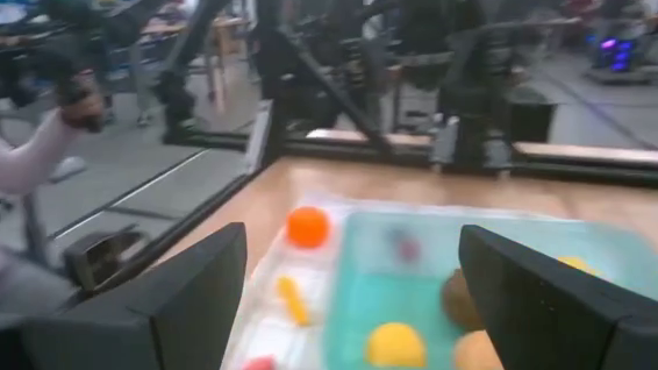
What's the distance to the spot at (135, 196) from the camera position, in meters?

approximately 2.567 m

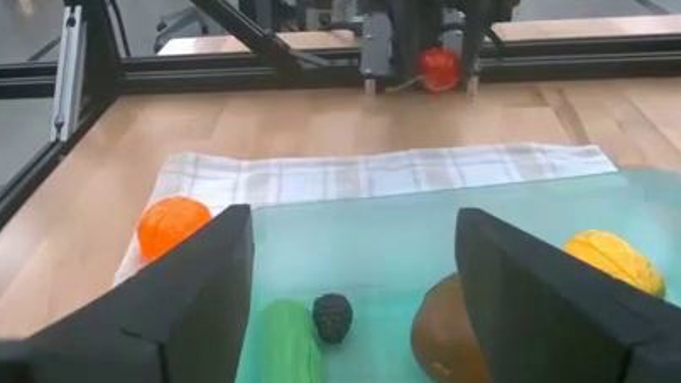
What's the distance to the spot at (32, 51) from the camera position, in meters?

approximately 2.874 m

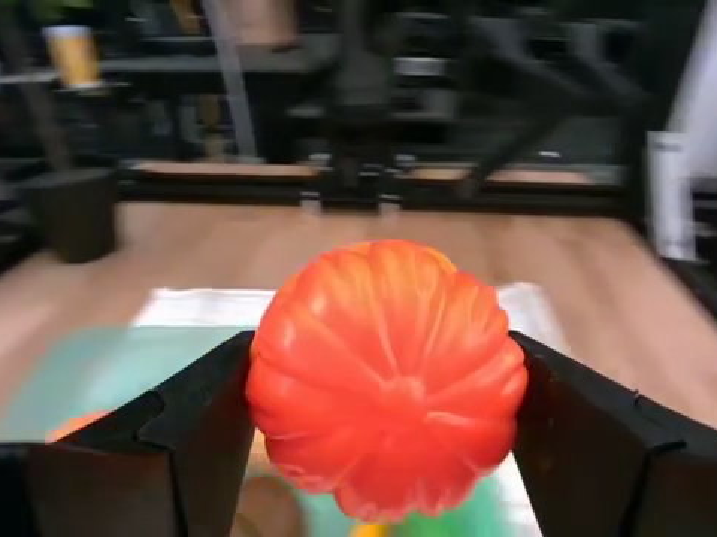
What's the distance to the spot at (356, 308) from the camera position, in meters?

approximately 0.075 m

